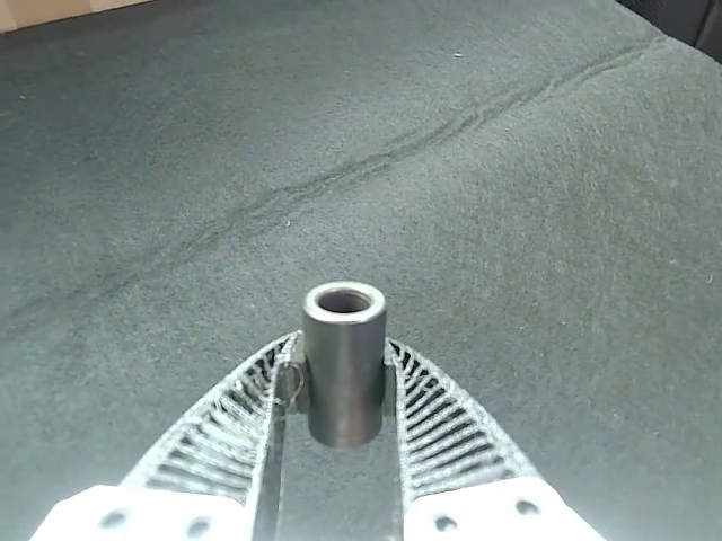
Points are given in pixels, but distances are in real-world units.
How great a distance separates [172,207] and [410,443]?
187 mm

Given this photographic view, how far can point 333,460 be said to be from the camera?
189mm

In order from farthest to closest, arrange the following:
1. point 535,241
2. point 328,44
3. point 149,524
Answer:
1. point 328,44
2. point 535,241
3. point 149,524

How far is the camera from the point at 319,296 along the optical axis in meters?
0.12

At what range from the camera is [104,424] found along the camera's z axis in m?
0.19

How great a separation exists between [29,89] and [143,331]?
0.537ft

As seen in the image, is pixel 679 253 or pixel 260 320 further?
pixel 679 253

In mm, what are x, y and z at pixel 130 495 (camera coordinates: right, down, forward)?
(-33, 34, 76)

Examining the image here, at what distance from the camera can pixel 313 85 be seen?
0.30m

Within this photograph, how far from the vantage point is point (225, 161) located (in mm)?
263

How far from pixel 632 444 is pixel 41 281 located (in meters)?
0.25

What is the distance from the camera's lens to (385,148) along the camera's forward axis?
0.28 metres

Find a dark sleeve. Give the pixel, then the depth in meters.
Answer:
(344, 379), 0.118 meters

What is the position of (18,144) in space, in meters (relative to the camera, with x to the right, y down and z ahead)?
(-0.166, -0.058, 0.252)

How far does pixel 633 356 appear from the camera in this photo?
23.0cm

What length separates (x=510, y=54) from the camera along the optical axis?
353mm

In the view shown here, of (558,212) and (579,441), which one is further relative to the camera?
(558,212)

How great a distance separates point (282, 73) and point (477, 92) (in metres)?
0.12
